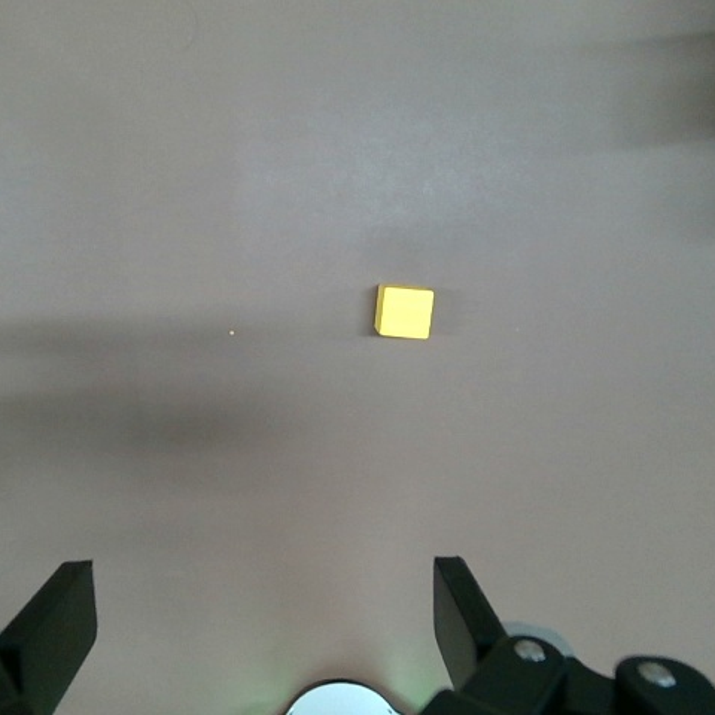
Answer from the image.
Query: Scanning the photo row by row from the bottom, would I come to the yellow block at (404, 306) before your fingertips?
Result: no
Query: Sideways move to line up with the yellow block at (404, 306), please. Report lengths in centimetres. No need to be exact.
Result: 12 right
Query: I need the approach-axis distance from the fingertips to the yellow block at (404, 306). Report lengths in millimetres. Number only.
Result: 424
